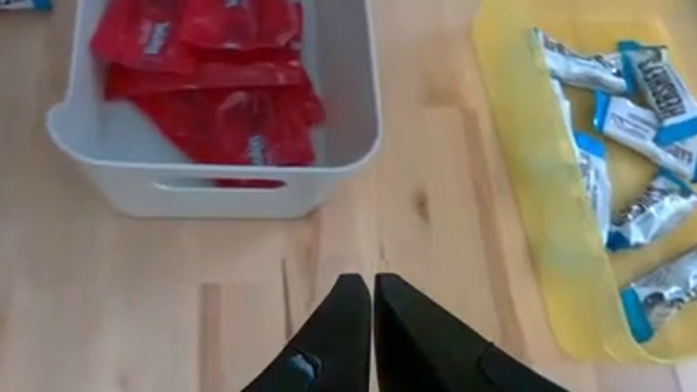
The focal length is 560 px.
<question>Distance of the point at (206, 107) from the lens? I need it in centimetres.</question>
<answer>Close to 30 centimetres.</answer>
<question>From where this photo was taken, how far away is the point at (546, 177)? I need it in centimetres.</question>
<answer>I'd estimate 32 centimetres.</answer>
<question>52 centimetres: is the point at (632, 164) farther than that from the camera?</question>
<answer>no</answer>
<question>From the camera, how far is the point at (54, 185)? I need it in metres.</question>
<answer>The point at (54, 185) sits about 0.28 metres away.</answer>
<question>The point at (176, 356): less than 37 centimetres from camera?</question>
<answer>yes</answer>
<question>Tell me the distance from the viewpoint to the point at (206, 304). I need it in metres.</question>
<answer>Close to 0.28 metres.</answer>
